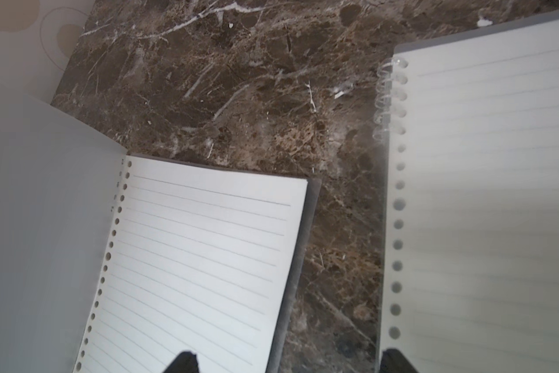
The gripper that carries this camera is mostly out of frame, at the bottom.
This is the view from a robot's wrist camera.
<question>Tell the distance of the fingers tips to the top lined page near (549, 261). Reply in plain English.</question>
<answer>The top lined page near (549, 261) sits 10.9 cm from the gripper's fingertips.</answer>
